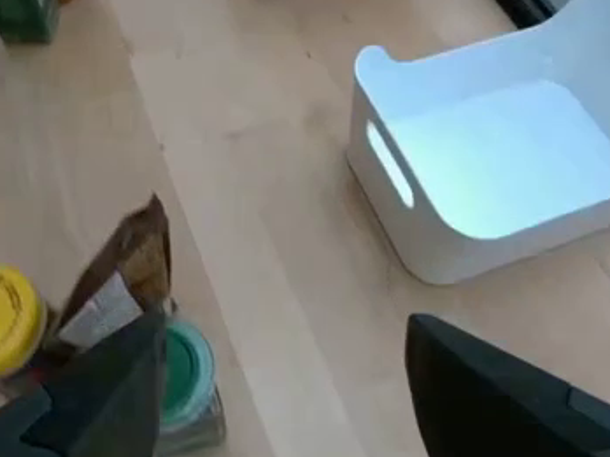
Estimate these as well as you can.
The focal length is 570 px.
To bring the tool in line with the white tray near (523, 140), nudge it right.
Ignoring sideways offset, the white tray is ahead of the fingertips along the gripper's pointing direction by 0.30 m.
